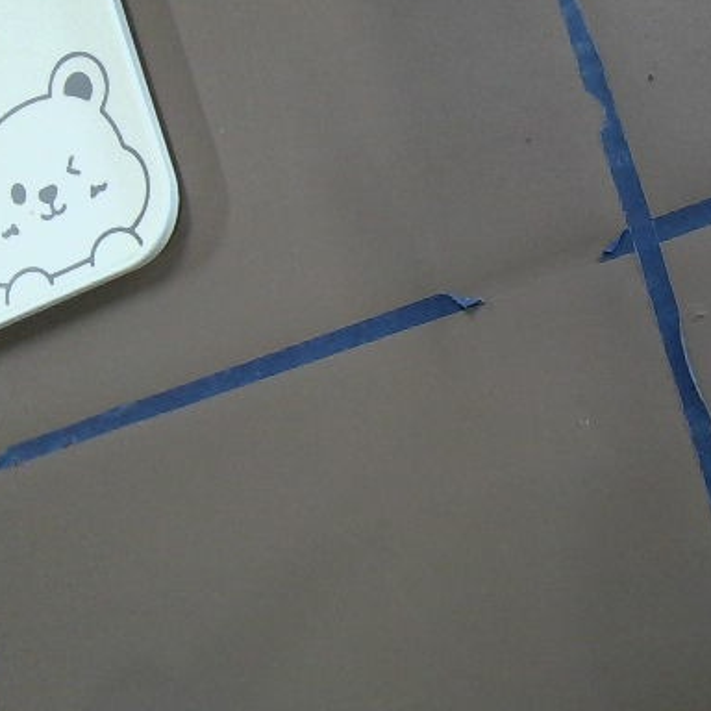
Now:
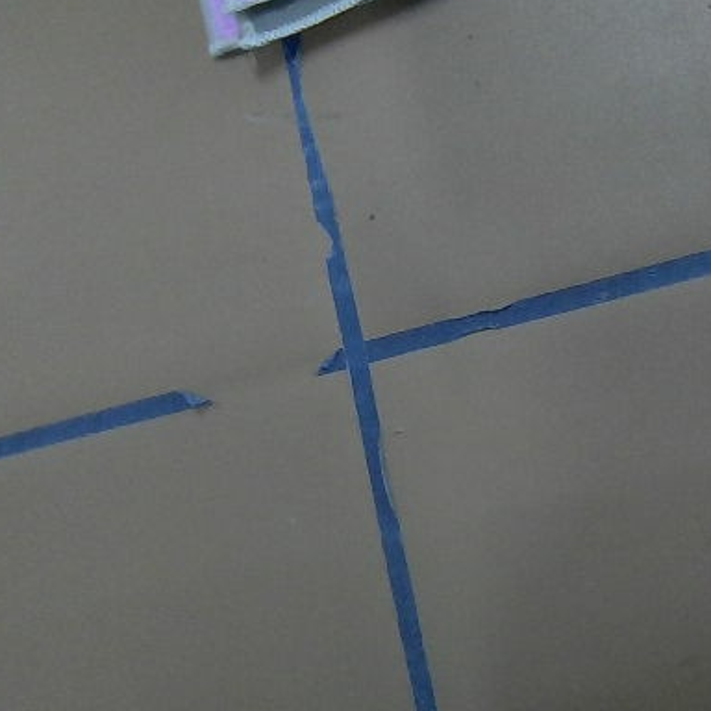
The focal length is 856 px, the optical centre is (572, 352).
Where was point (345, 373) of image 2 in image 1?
[633, 256]
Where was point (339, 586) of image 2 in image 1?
[646, 488]
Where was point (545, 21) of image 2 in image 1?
out of view
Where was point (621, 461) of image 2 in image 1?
out of view
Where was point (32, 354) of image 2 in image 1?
[277, 269]
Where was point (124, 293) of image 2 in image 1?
[373, 193]
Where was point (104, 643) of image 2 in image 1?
[388, 566]
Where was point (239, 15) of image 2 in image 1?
out of view
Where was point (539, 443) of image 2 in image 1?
out of view
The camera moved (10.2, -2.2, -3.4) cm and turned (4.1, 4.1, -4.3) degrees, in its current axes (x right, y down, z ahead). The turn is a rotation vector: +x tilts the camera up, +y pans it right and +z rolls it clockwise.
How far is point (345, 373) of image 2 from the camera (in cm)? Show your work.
Same point in image 1: (633, 256)
Lens distortion: small
Corrected for the turn = (633, 256) rotated by (-4.1, -4.1, 4.3) degrees = (576, 320)
Parallax in x = 576 - 345 = 231 px
Pixels from centre = 576 - 572 = 4 px
Depth = (focal length * move right - pixels from centre * move ahead) / parallax = (856 * 10.2 - 4 * (-3.4)) / 231 = (8731.2 - (-13.6)) / 231 = 8744.8 / 231 = 37.9 cm
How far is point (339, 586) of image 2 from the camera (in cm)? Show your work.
Same point in image 1: (646, 488)
Lens distortion: small
Corrected for the turn = (646, 488) rotated by (-4.1, -4.1, 4.3) degrees = (572, 554)
Parallax in x = 572 - 339 = 233 px
Pixels from centre = 572 - 572 = 0 px
Depth = (focal length * move right - pixels from centre * move ahead) / parallax = (856 * 10.2 - 0 * (-3.4)) / 233 = (8731.2 - 0) / 233 = 8731.2 / 233 = 37.5 cm
